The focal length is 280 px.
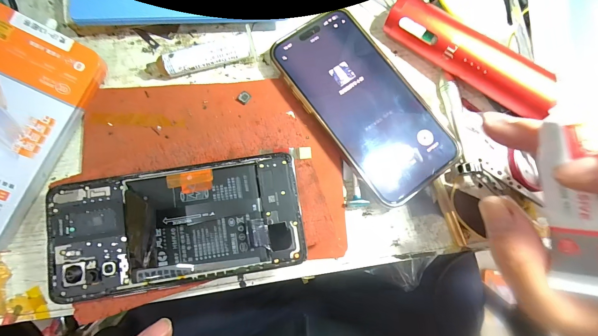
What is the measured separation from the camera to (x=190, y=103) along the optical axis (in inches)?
8.89

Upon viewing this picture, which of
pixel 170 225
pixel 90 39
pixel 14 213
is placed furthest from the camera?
pixel 90 39

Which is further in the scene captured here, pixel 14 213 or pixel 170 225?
pixel 14 213

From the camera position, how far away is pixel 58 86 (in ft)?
0.665

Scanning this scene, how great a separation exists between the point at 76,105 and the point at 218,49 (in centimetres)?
11.5

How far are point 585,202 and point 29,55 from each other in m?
0.346

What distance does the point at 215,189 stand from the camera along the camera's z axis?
0.182 meters

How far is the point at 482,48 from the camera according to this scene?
8.10 inches

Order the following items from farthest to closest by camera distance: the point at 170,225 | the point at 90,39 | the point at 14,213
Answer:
the point at 90,39, the point at 14,213, the point at 170,225

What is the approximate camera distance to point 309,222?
18.9 cm

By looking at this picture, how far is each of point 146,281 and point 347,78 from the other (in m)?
0.204

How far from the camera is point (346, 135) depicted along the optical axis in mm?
212

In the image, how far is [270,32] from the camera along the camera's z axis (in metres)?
0.246

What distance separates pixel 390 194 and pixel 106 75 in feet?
0.827

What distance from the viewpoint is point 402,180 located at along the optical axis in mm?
208

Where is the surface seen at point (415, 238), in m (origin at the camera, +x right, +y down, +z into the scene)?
(0.094, 0.057, 0.222)

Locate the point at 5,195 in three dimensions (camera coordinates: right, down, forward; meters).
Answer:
(-0.211, 0.020, 0.197)

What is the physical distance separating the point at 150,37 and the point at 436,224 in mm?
291

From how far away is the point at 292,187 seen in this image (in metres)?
0.183

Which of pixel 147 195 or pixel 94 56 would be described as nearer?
pixel 147 195

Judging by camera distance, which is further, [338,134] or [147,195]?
[338,134]

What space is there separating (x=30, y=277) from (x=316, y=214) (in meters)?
0.223

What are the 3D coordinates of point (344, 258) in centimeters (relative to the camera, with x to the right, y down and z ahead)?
(3.6, 7.2, 21.8)
